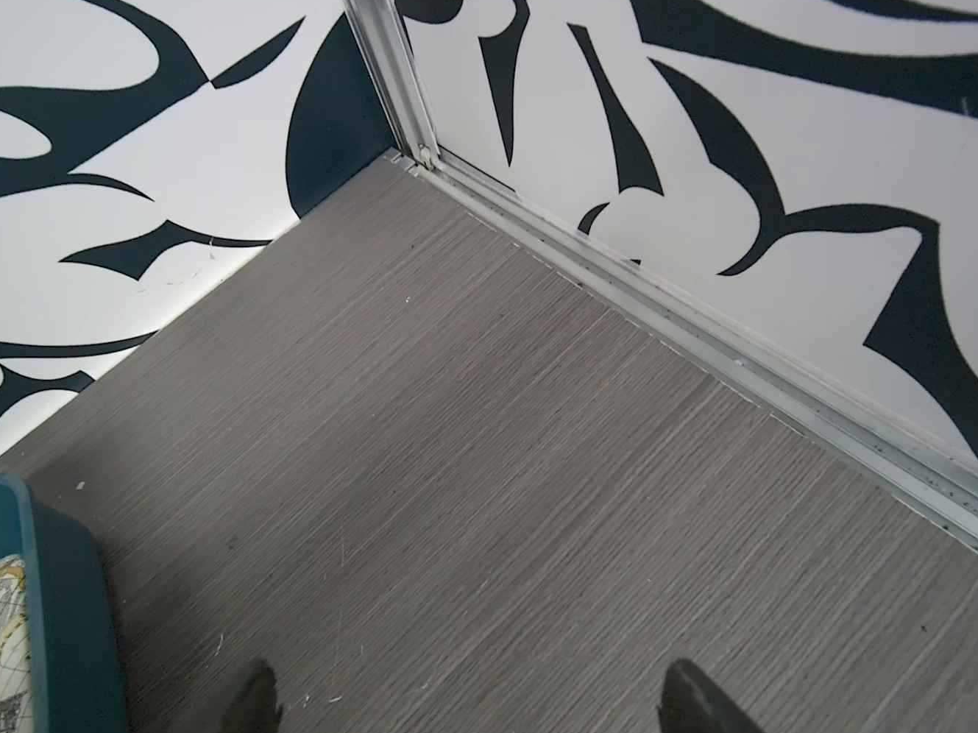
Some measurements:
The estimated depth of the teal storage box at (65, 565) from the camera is 12.2 inches.
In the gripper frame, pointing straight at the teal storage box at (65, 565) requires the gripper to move down.
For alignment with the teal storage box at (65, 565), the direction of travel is left.
